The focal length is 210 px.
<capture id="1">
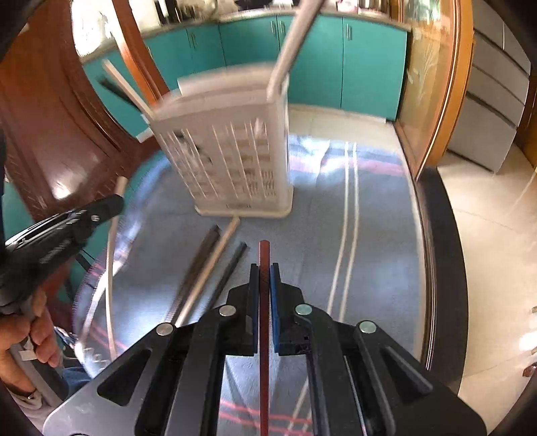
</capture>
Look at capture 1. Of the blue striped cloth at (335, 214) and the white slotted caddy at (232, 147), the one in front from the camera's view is the white slotted caddy.
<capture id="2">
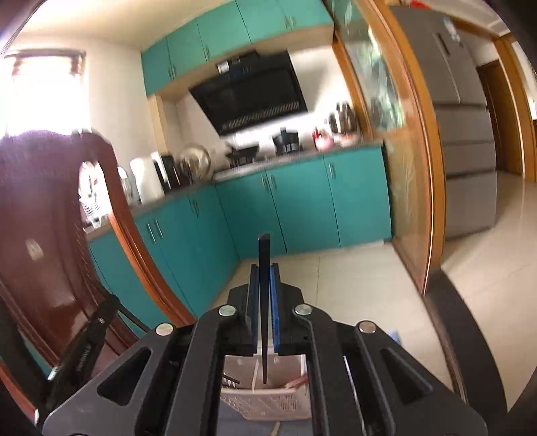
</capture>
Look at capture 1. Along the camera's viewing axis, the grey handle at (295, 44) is 96 mm out.
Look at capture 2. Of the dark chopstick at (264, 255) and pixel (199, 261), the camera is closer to the dark chopstick at (264, 255).
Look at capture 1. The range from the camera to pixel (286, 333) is 68 mm.
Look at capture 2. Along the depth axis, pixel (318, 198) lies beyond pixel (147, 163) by 391 mm.
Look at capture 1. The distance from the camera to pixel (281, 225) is 250 mm.
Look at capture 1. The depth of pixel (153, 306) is 199 mm.
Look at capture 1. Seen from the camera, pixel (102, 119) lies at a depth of 194 mm.
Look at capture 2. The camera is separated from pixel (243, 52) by 1292 mm.
